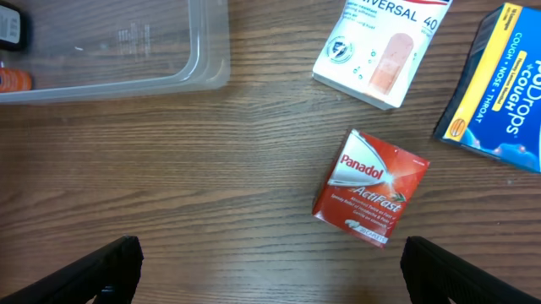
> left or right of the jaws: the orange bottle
Left
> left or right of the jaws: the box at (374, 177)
Right
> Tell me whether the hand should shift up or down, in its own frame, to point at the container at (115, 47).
Up
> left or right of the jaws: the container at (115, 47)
Left
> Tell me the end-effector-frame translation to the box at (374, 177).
Right by 9.1 cm, down by 4.8 cm, forward by 13.5 cm
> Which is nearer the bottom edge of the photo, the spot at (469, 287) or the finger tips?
The spot at (469, 287)
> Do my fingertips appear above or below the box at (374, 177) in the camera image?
Below
